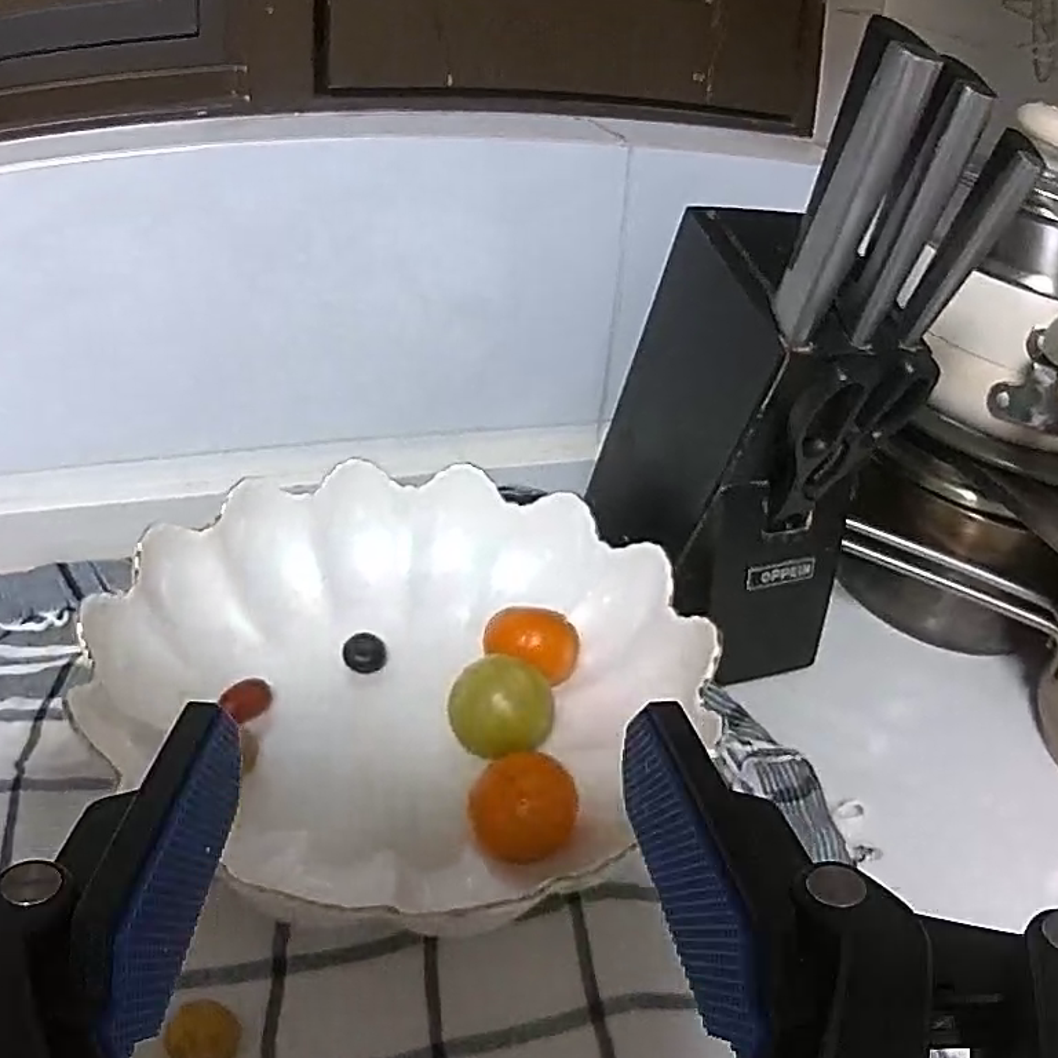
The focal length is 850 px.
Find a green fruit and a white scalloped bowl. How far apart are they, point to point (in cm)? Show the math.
Green fruit: pixel (499, 701), depth ≈ 36.1 cm
White scalloped bowl: pixel (353, 795), depth ≈ 35.7 cm
Gap in the image plane ≈ 7.7 cm
Depth gap = 36.1 - 35.7 = 0.4 cm
Distance = √(gap in the image plane² + depth gap²) = √(7.7² + 0.4²) = 7.7 cm
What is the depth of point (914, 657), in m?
0.446
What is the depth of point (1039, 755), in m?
0.370
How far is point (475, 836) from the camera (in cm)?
32.5
